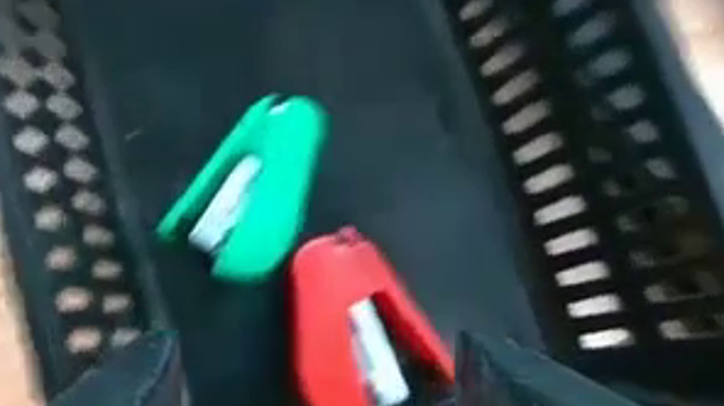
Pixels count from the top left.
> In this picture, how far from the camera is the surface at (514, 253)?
about 181 millimetres
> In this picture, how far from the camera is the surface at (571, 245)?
about 174 millimetres
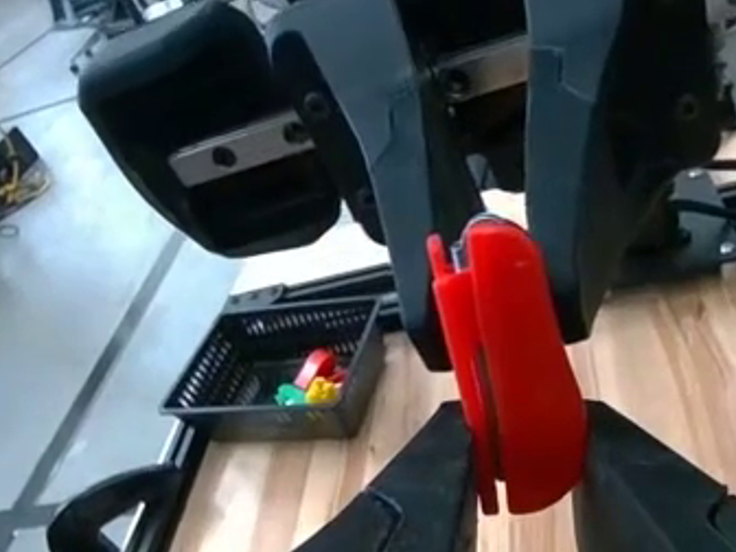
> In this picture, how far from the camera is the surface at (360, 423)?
about 535 millimetres
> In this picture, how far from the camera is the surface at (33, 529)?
about 2029 millimetres
